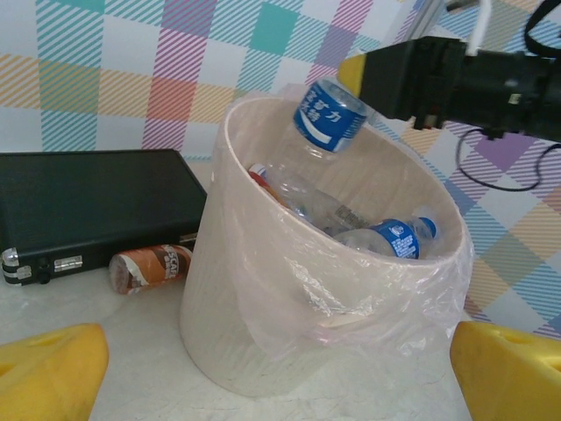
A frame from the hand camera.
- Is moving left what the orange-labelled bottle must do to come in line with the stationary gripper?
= no
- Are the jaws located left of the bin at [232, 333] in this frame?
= no
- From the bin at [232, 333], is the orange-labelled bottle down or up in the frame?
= up
